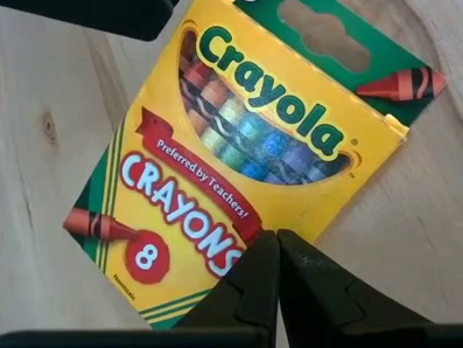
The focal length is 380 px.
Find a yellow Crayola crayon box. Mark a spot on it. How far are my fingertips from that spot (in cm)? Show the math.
Where the fingertips would meet: pixel (284, 251), depth ≈ 10.9 cm
Yellow Crayola crayon box: pixel (259, 131), depth ≈ 10.8 cm
Forward = object depth - fingertip depth = 10.8 - 10.9 = -0.1 cm
Right of the fingertips ≈ -0.7 cm
Down from the fingertips ≈ -3.4 cm
Distance = √(forward² + right² + down²) = √((-0.1)² + (-0.7)² + (-3.4)²) = 3.5 cm
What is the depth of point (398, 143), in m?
0.10
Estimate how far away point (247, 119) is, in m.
0.11
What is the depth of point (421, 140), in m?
0.10
